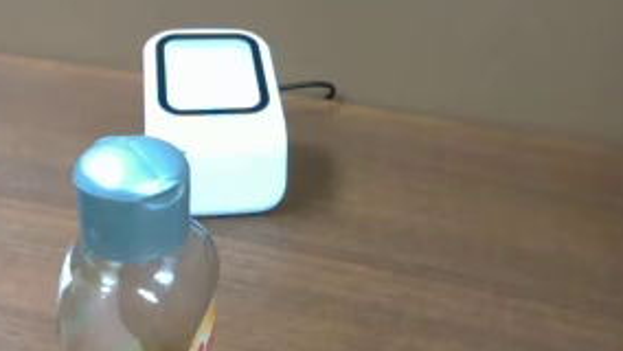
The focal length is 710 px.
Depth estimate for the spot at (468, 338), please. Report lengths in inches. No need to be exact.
about 15 inches
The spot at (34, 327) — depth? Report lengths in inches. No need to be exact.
about 14 inches
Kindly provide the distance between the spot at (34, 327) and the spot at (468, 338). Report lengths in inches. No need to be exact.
about 9 inches
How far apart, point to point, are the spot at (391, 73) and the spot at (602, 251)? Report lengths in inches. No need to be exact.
about 10 inches
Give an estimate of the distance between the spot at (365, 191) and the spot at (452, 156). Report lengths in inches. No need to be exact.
about 4 inches
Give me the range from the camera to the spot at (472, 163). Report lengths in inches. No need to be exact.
about 22 inches
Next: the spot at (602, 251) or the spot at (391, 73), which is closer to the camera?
the spot at (602, 251)
